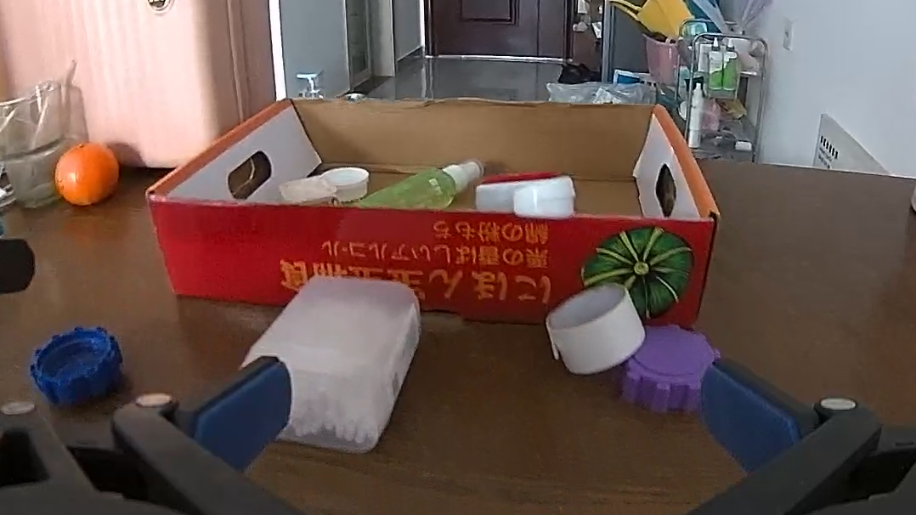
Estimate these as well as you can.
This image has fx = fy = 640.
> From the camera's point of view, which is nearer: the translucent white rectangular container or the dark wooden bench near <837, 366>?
Looks like the translucent white rectangular container.
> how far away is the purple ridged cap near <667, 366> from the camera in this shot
Depth: 29.0 centimetres.
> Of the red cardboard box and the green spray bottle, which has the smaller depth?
the red cardboard box
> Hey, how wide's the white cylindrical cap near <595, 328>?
4.5 centimetres or so.
